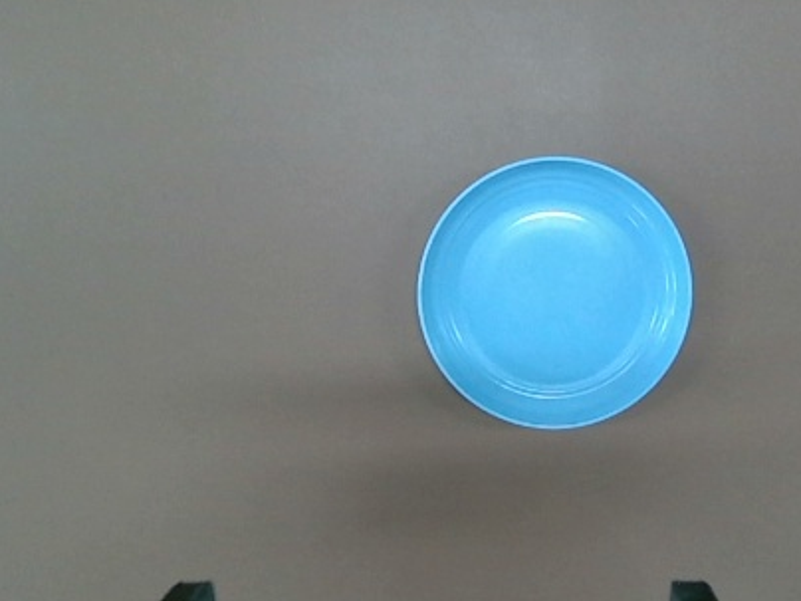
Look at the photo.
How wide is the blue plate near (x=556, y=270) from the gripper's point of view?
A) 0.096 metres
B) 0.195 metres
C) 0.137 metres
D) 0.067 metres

B

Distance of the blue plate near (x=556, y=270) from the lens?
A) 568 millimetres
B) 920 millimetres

A

